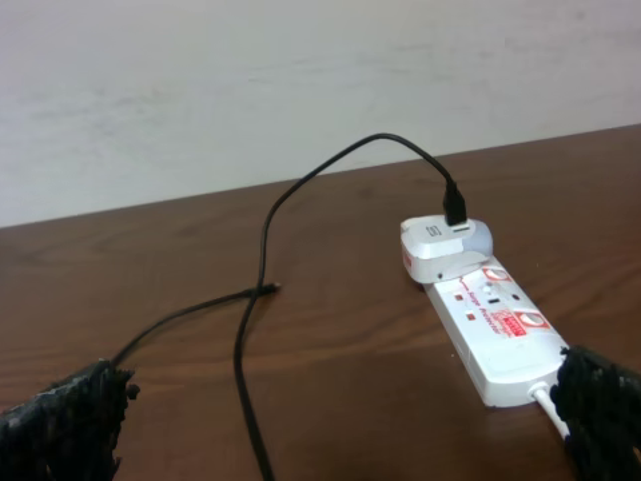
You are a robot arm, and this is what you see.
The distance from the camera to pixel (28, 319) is 0.42m.
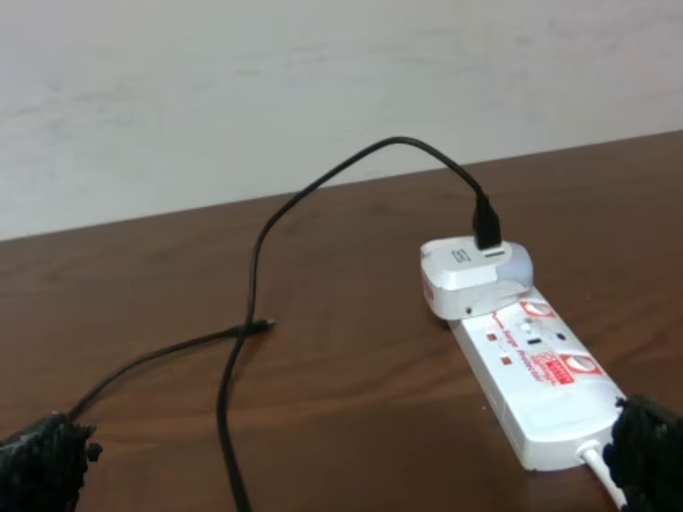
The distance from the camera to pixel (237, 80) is 0.54m.
